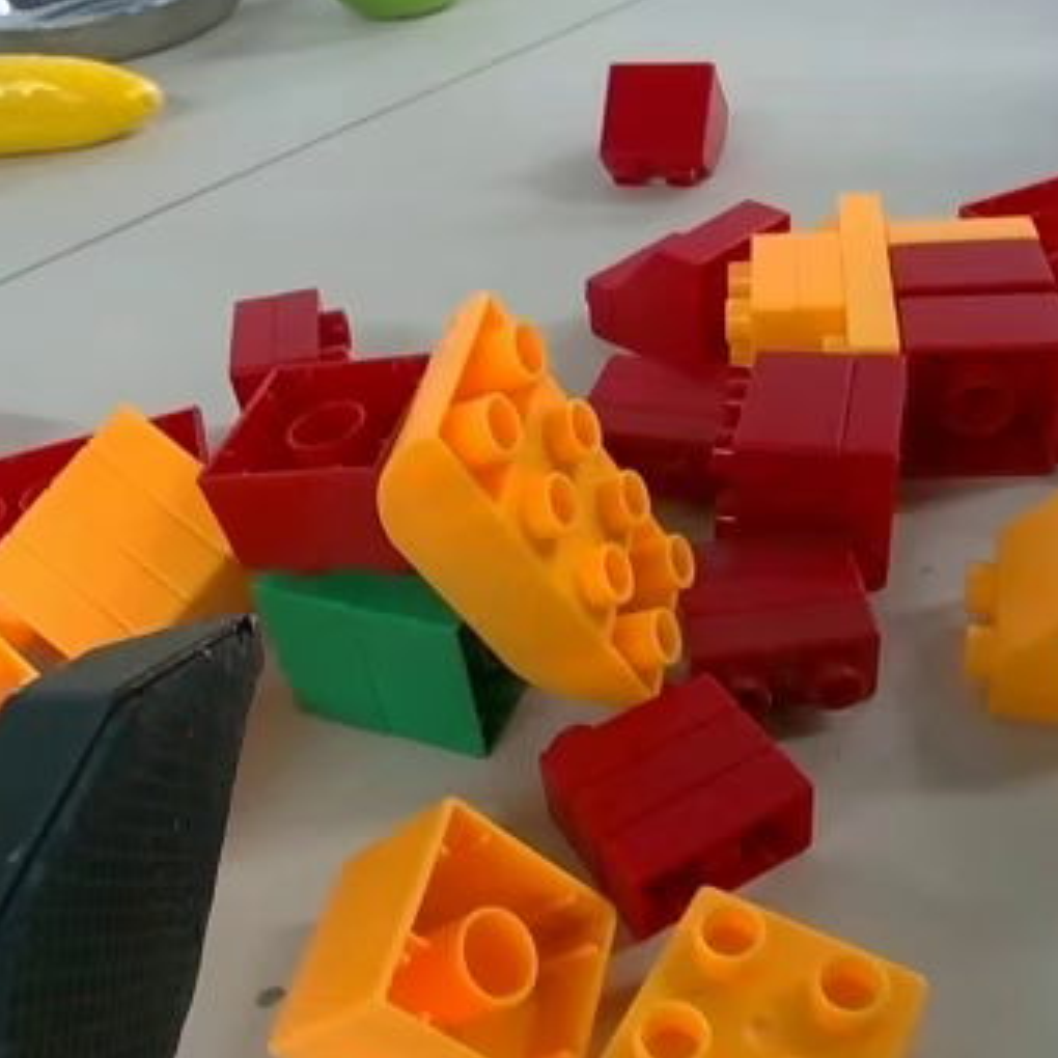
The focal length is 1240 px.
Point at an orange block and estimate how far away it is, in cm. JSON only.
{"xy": [443, 1000], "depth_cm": 14.8}
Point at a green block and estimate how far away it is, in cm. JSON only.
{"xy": [374, 651], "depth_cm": 19.5}
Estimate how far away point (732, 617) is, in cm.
19.7
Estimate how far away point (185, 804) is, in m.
0.085
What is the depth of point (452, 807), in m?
0.159
